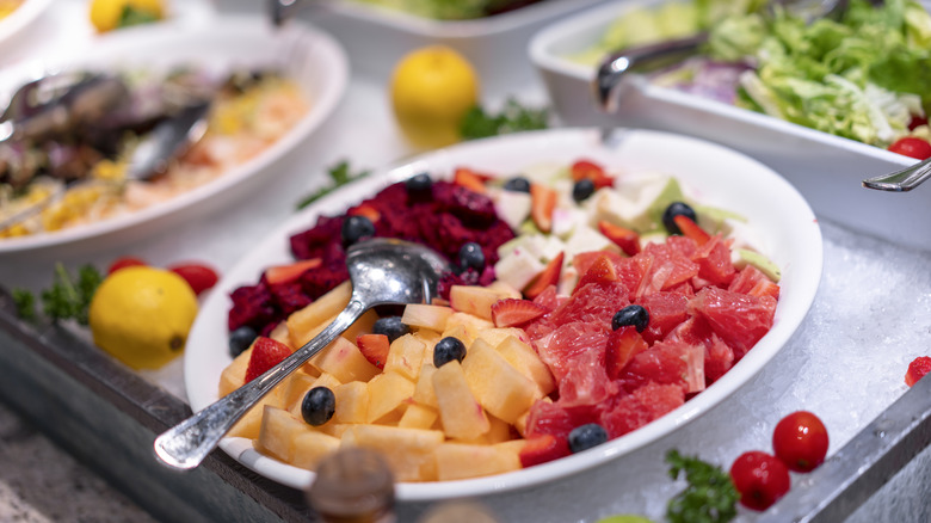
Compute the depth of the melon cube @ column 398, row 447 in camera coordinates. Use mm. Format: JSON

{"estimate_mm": 590}

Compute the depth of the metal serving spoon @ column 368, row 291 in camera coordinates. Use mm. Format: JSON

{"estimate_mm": 692}

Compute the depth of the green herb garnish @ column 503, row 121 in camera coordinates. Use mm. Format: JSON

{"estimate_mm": 935}

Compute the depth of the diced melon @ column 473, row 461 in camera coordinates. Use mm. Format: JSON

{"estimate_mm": 583}

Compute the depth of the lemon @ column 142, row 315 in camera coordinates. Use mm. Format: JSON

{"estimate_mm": 740}

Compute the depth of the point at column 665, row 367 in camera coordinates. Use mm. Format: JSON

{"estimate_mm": 611}

